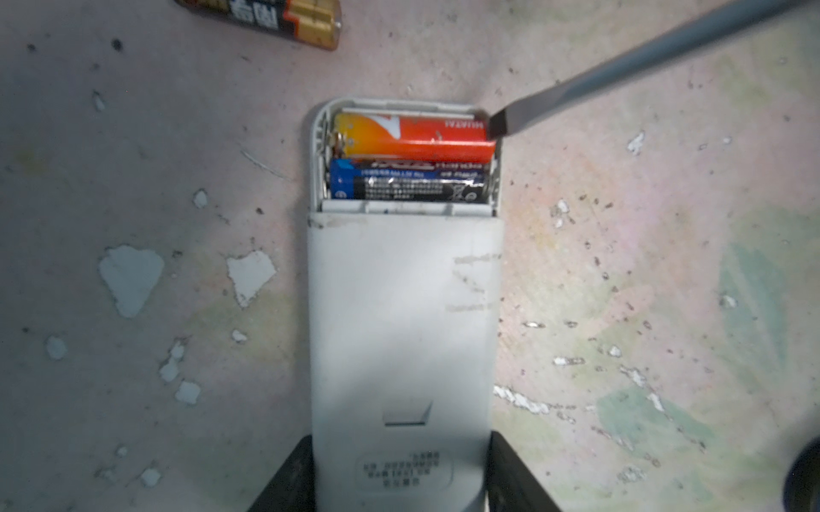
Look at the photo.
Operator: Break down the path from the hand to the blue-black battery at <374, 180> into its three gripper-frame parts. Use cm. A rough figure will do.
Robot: left 1 cm, then up 8 cm, then forward 2 cm
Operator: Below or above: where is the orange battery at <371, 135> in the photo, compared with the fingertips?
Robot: above
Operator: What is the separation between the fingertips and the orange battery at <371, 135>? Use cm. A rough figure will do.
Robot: 9 cm
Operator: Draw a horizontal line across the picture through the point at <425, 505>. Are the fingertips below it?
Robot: no
